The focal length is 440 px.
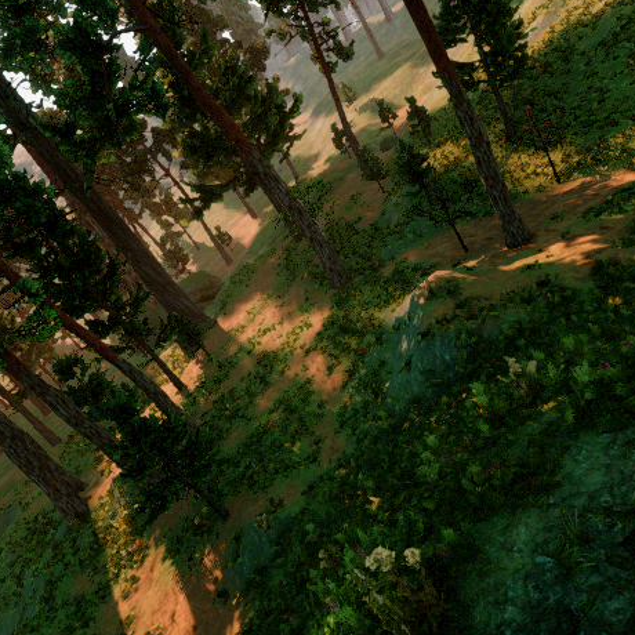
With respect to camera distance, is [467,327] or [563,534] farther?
[467,327]

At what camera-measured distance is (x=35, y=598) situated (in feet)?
63.2

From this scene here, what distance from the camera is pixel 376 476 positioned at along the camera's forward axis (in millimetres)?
11835

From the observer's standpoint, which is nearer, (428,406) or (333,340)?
(428,406)

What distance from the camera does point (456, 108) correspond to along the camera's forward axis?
13639 mm

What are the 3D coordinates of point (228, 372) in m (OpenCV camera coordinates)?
(-5.11, 3.14, 25.49)

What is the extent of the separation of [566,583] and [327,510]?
37.0 feet

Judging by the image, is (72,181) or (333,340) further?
(72,181)

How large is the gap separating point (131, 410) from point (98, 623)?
781 centimetres

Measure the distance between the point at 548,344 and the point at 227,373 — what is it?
714 inches

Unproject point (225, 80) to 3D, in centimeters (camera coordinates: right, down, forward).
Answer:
(-635, -1641, 3061)

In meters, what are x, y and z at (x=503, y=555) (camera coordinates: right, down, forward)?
(1.46, 1.87, 3.47)

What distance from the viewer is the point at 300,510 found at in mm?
14015

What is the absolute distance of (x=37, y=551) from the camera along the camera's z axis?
2192 cm

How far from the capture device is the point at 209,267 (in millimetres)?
55488

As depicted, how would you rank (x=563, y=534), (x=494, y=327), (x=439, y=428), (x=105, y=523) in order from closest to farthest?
1. (x=563, y=534)
2. (x=439, y=428)
3. (x=494, y=327)
4. (x=105, y=523)

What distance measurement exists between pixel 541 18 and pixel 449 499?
32.5 meters

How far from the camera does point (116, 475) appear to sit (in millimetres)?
21520

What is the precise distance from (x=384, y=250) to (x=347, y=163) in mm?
20600

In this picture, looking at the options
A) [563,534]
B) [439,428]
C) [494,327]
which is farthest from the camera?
[494,327]

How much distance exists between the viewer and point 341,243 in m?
29.9

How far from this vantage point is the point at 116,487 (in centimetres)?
2067

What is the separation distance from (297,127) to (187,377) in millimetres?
61402
